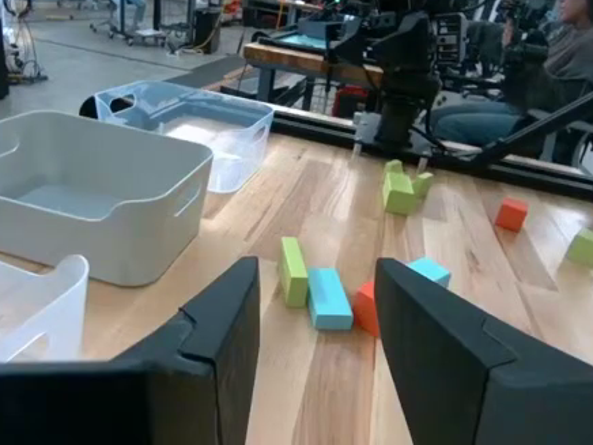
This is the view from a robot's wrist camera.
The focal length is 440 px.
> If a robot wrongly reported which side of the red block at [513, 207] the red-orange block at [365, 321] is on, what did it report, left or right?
right
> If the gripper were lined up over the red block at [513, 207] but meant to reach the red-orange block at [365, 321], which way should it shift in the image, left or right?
left
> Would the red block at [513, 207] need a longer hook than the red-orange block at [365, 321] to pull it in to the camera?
yes
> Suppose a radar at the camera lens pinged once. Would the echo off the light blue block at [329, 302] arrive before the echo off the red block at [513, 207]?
yes
